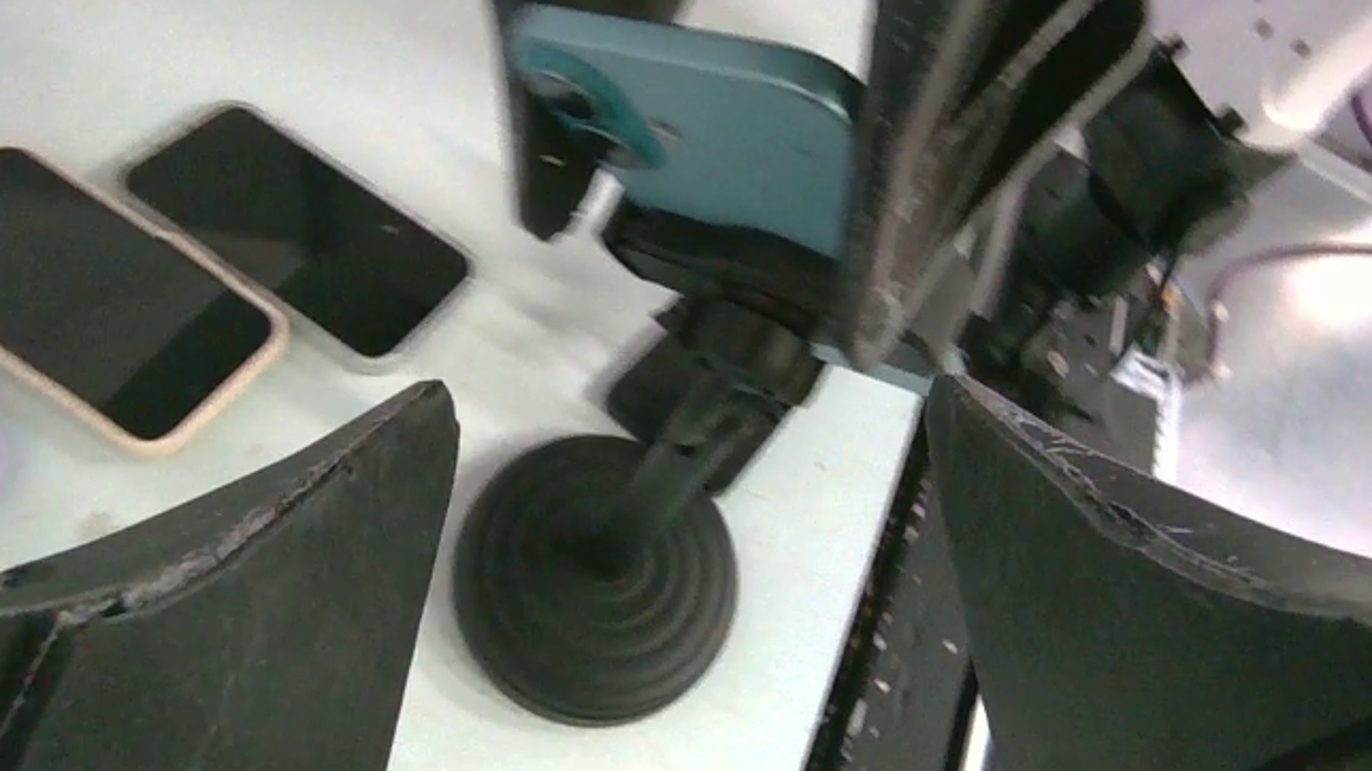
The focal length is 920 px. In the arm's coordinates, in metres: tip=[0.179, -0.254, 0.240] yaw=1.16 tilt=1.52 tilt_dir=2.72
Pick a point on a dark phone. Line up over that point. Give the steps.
Dark phone: pixel (248, 190)
Going straight down, the gripper lands at: (508, 699)
Gap right in the picture ≈ -0.140 m
Gap up in the picture ≈ 0.198 m
Picture right, in the arm's axes = (cos(yaw), sin(yaw)) = (cos(1.16), sin(1.16)) = (0.399, 0.917)
Picture up, in the arm's axes = (-sin(yaw), cos(yaw)) = (-0.917, 0.399)
Move = gap right · picture right + gap up · picture up = -0.140 · (0.399, 0.917) + 0.198 · (-0.917, 0.399) = (-0.237, -0.049) m
New position = tip + move = (0.179, -0.254) + (-0.237, -0.049) = (-0.058, -0.303) m
Length of the move = √((-0.237)² + (-0.049)²) = 0.242 m
Lined up already (within 0.02 m)? 0.242 ≥ 0.02, so no
